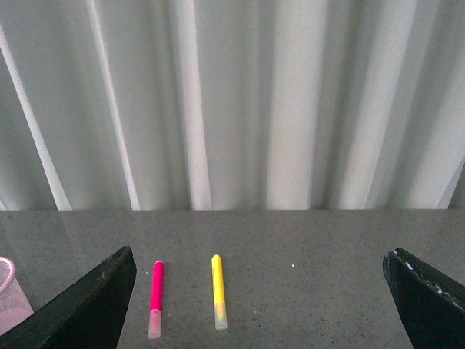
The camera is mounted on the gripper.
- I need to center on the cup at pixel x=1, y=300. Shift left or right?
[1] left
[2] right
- 1
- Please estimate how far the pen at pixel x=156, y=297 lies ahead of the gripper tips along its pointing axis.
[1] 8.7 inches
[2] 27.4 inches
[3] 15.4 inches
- 1
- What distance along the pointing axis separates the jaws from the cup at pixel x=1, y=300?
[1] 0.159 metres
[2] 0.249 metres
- 1
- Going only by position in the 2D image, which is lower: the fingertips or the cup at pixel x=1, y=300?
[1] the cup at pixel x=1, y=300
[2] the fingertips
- 1
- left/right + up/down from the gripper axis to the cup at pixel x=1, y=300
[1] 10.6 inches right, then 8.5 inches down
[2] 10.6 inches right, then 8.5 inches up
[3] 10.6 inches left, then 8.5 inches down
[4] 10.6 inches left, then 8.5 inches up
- 3
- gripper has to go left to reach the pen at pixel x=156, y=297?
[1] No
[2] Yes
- 2
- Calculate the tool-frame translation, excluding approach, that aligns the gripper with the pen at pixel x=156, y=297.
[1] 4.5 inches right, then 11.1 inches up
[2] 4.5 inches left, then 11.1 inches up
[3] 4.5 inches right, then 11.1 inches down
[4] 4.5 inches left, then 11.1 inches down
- 4
